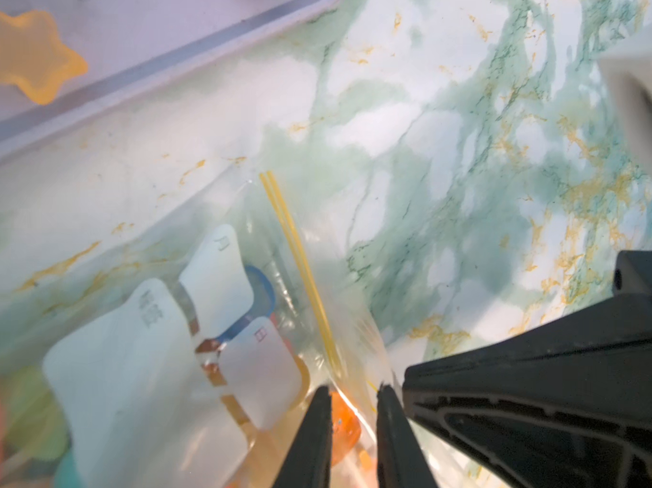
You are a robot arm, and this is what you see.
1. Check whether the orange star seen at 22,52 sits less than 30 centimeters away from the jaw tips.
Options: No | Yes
Yes
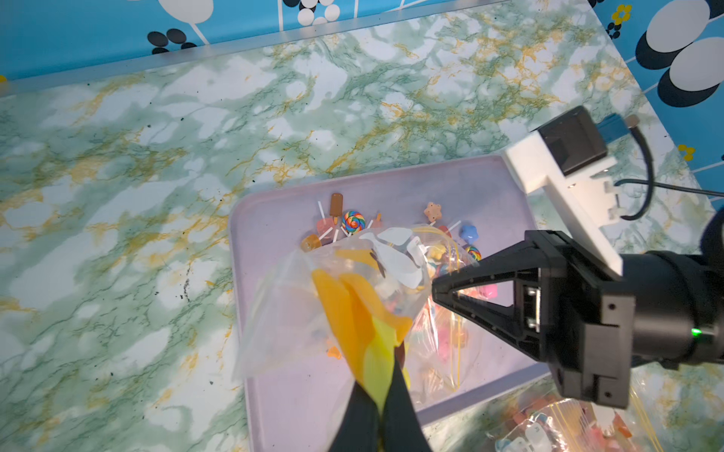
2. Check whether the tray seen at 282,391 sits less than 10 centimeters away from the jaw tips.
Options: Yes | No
No
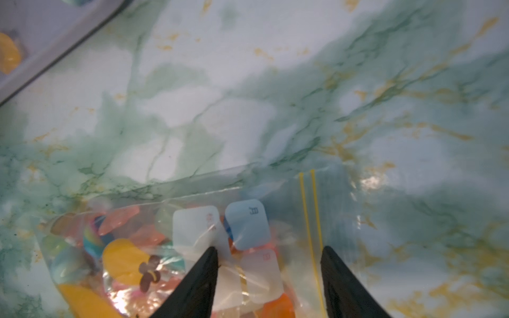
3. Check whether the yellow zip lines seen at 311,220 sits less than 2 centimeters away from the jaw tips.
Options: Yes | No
No
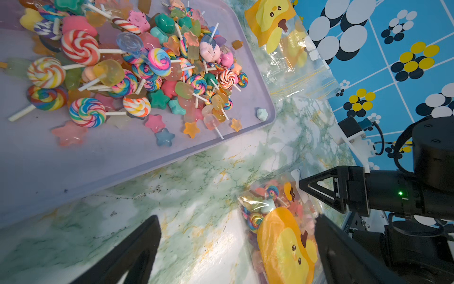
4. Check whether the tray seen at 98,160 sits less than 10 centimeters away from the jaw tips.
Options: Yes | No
No
